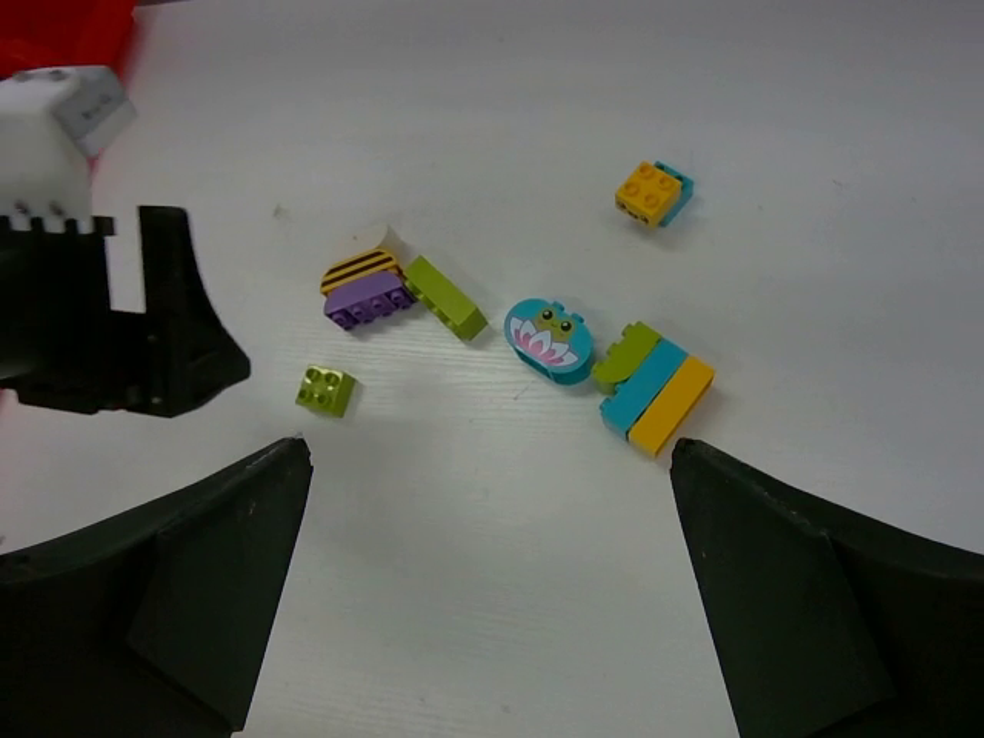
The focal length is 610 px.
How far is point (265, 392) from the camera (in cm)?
47.1
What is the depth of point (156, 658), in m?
0.085
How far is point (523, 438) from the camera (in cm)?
41.1
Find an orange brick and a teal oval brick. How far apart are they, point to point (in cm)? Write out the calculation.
Orange brick: at (654, 191), depth ~ 40.0 cm
Teal oval brick: at (549, 340), depth ~ 39.4 cm
Difference in the image plane ~ 12.1 cm
Depth difference = 40.0 - 39.4 = 0.6 cm
Distance = sqrt(difference in the image plane**2 + depth difference**2) = sqrt(12.1**2 + 0.6**2) = 12.1 cm
